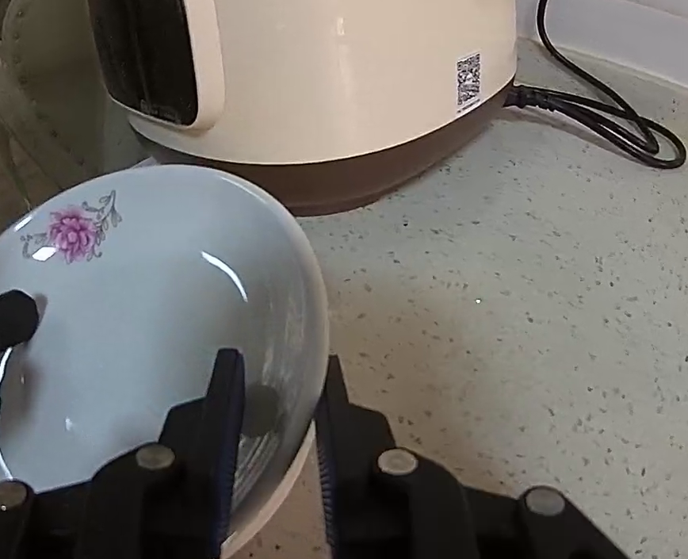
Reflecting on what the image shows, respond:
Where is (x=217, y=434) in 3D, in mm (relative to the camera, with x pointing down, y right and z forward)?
(29, -22, 85)

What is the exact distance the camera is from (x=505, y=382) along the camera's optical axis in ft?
0.58

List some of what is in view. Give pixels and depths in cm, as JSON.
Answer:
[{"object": "counter", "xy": [590, 352], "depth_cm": 18.3}]

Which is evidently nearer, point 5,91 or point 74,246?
point 74,246

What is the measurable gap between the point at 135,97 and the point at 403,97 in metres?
0.13

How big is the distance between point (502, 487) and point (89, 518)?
0.13 meters

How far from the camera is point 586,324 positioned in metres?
0.19

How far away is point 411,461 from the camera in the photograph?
0.08m

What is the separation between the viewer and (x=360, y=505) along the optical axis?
7.3 centimetres

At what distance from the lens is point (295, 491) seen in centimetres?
14.7

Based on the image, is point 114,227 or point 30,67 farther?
point 30,67

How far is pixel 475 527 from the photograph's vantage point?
70 mm

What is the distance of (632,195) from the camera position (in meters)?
0.26

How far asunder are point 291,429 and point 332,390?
0.46 inches

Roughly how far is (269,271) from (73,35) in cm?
53.5

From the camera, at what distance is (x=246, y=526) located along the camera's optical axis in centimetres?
9.0

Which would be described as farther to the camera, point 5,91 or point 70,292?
point 5,91

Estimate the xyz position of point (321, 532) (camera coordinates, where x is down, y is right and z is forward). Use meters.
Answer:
(0.078, -0.005, 0.137)
